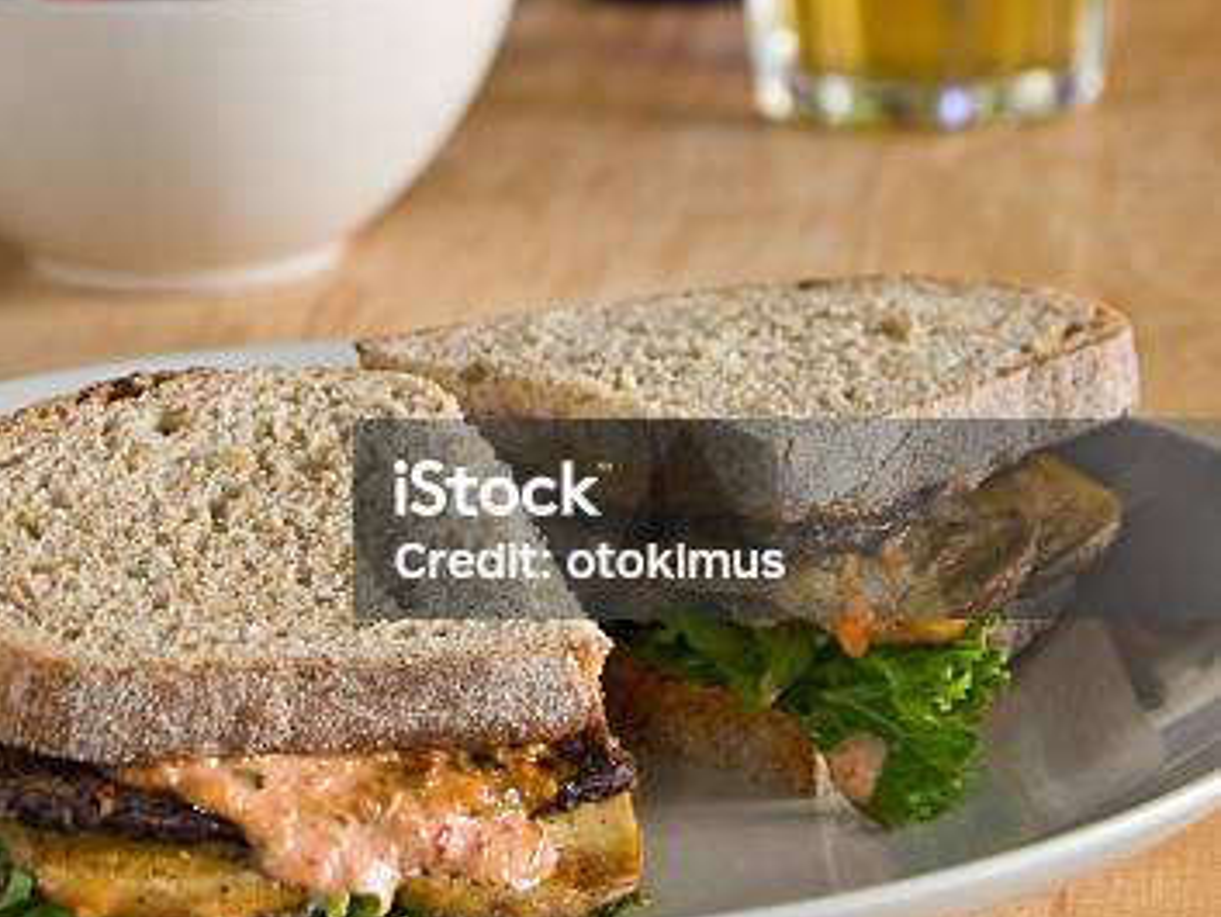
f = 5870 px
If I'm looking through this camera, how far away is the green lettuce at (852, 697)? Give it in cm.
80.8 cm
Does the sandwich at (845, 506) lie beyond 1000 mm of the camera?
No
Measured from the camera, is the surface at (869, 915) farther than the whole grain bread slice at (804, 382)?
No
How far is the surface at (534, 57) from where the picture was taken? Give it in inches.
49.8 in
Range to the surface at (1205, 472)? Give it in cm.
87.4 cm
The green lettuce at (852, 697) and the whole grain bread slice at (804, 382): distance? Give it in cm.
6.9 cm
